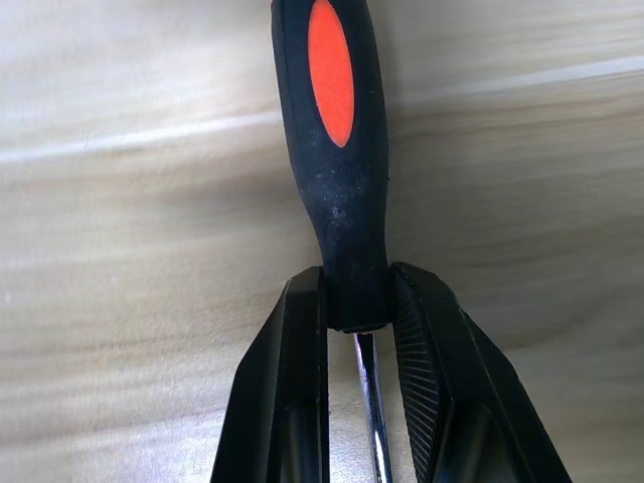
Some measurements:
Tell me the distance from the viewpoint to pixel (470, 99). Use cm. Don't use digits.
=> Twelve centimetres.
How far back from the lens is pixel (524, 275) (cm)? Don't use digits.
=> Eleven centimetres.
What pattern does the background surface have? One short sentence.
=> It has a wood-grain pattern with pale streaks running across it.
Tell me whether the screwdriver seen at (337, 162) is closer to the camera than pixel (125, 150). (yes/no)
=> Yes.
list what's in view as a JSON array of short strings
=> ["screwdriver", "gripper fingers", "wood-grain surface"]
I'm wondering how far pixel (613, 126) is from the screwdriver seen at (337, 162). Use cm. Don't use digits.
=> Nine centimetres.
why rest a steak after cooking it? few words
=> so it keeps its juices
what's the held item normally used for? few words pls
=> turning screws
